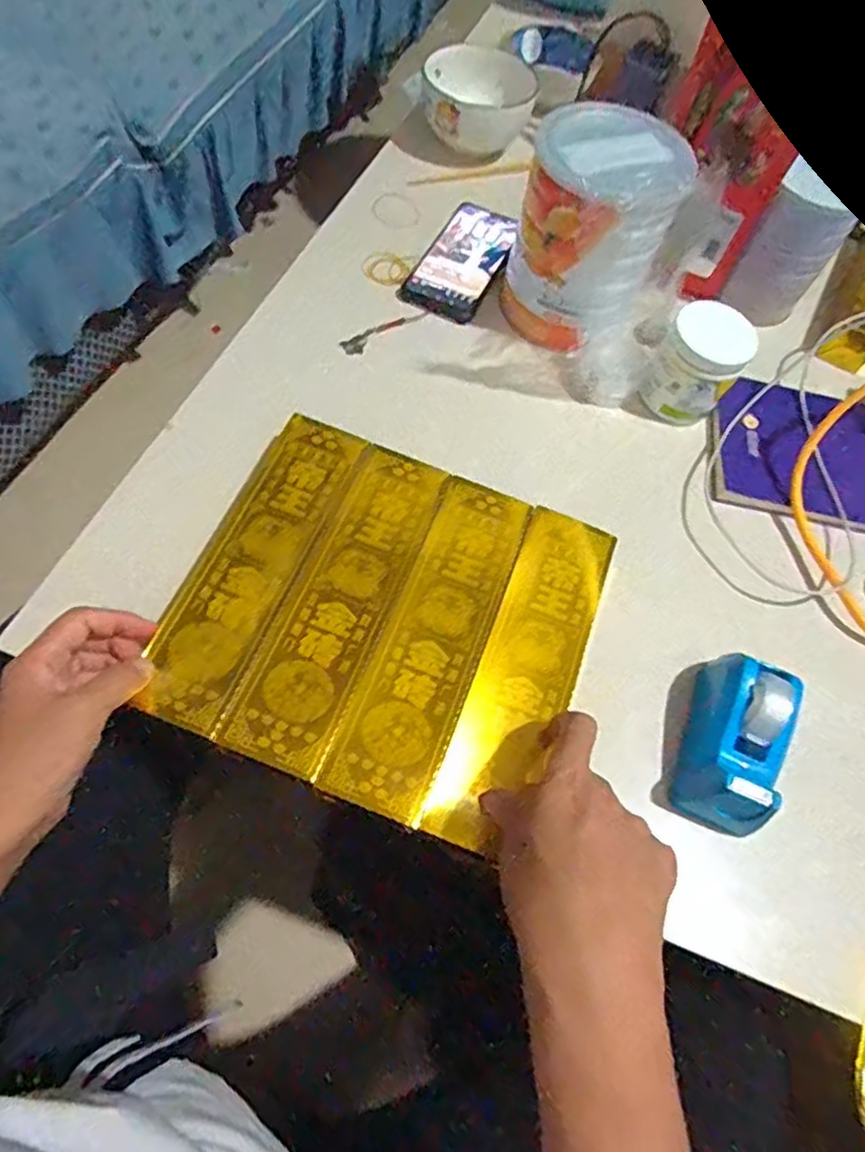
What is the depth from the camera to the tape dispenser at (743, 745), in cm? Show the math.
Edge pixels: (760, 661), (712, 830)
Real span across the line of sight ≈ 11.7 cm
Apparent span = √((760 - 712)² + (830 - 661)²) = 176 px
Focal length ≈ 660 px
Distance from the camera = focal length × real span / apparent span = 660 × 11.7 / 176 = 43.9 cm
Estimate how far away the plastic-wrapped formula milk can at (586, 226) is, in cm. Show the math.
Edge pixels: (629, 107), (567, 352)
Real span across the line of sight ≈ 22.2 cm
Apparent span = √((629 - 567)² + (352 - 107)²) = 253 px
Distance from the camera = focal length × real span / apparent span = 660 × 22.2 / 253 = 57.9 cm
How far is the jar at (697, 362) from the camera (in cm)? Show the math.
Edge pixels: (735, 310), (652, 416)
Real span across the line of sight ≈ 11.8 cm
Apparent span = √((735 - 652)² + (416 - 310)²) = 135 px
Distance from the camera = focal length × real span / apparent span = 660 × 11.8 / 135 = 57.7 cm
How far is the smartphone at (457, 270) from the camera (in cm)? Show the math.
Edge pixels: (489, 210), (427, 312)
Real span across the line of sight ≈ 12.1 cm
Apparent span = √((489 - 427)² + (312 - 210)²) = 119 px
Distance from the camera = focal length × real span / apparent span = 660 × 12.1 / 119 = 67.1 cm
